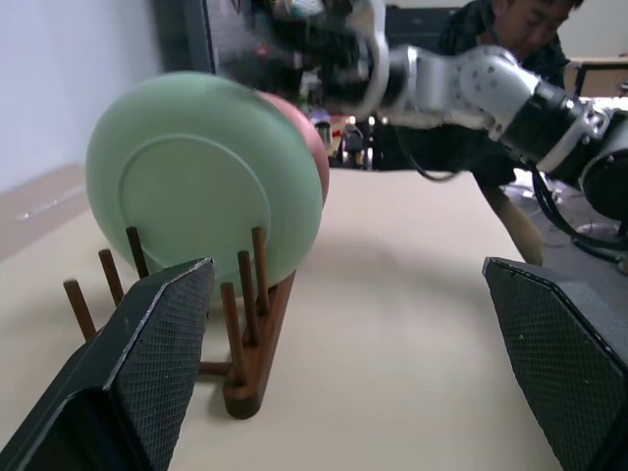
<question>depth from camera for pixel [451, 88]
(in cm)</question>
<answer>32.8 centimeters</answer>
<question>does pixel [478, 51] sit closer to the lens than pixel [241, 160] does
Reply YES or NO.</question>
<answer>NO</answer>
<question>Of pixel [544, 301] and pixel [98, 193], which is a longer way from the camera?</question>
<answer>Pixel [98, 193]</answer>
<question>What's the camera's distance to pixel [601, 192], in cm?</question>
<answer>29.7 centimeters</answer>
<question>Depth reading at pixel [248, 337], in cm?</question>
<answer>28.8 centimeters</answer>
